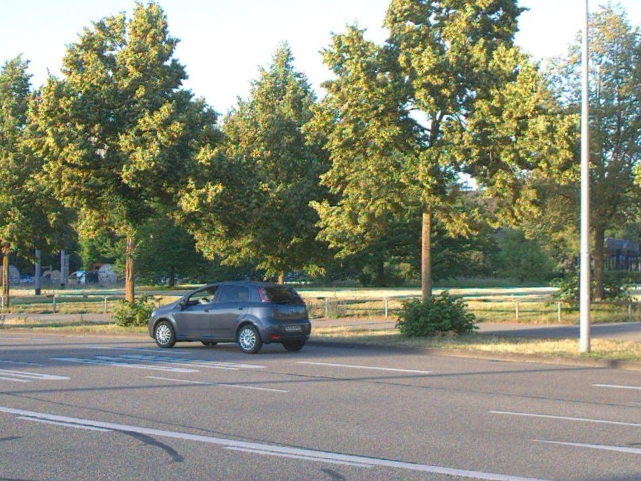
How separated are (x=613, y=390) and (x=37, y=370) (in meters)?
8.99

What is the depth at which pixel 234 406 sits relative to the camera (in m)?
13.1

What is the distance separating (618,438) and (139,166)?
21.8 m

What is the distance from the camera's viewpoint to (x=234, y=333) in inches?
928

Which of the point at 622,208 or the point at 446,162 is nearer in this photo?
the point at 446,162

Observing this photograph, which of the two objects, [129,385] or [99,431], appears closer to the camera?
[99,431]

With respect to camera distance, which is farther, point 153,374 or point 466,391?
point 153,374

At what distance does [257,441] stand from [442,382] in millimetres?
7133

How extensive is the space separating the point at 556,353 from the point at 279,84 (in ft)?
68.0

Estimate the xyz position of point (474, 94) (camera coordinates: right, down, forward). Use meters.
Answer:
(3.63, -3.29, 26.66)

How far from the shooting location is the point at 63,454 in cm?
925

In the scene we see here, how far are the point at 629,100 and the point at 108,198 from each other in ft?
52.5

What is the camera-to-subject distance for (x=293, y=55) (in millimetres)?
40634

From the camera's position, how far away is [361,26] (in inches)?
1014

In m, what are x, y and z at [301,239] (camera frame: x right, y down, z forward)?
(-0.65, -0.02, 37.75)

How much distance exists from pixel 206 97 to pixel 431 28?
28.3ft

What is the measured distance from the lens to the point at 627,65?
3277 centimetres

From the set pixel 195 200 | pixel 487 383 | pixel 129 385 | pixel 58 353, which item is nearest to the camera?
pixel 129 385

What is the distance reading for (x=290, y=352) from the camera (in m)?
23.5

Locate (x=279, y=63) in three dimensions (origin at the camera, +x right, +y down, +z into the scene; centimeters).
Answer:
(-152, -620, 4052)

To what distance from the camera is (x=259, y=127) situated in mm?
40001

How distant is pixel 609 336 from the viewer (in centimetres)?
2702

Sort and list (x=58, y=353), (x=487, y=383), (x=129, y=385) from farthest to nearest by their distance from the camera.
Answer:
1. (x=58, y=353)
2. (x=487, y=383)
3. (x=129, y=385)
